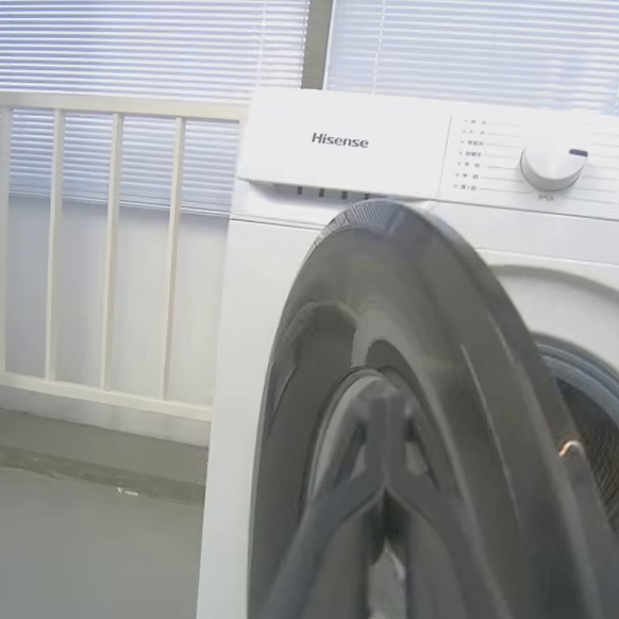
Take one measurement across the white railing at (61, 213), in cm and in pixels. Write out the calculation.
Real size ≈ 83.6 cm
Opposite edges: (52, 394), (68, 95)
Size in the image = √((68 − 52)² + (394 − 95)²) = 299 px
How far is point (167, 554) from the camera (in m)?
1.161
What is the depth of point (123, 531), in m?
1.238
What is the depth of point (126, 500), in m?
1.386
